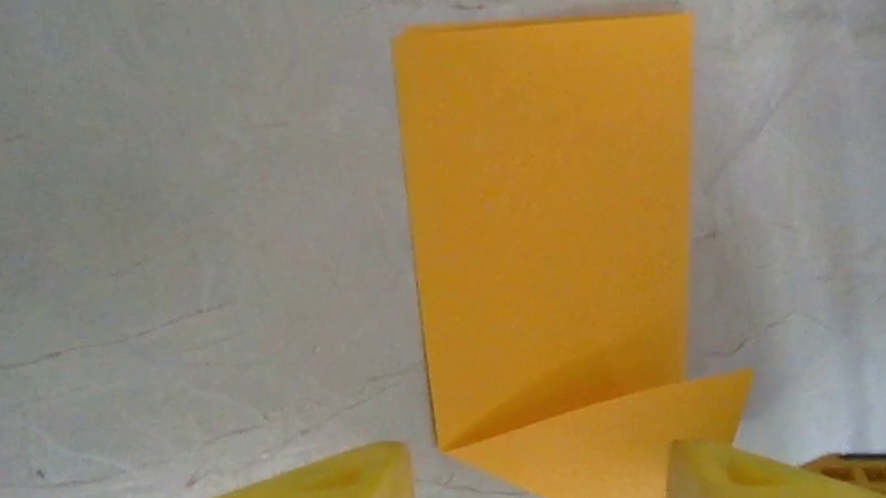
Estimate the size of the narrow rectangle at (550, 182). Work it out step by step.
Real size: about 10.8 cm
Endpoints: (542, 21), (563, 410)
Apparent size = sqrt((563 - 542)^2 + (410 - 21)^2) = 390 px
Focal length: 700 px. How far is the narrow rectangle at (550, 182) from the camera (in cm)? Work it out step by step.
Distance = focal length * real size / apparent size = 700 * 10.8 / 390 = 19.4 cm
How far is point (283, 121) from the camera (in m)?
0.13
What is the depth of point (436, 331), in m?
0.17
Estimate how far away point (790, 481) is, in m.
0.08
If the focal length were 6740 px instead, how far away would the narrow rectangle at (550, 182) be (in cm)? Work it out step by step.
Distance = focal length * real size / apparent size = 6740 * 10.8 / 390 = 186.6 cm
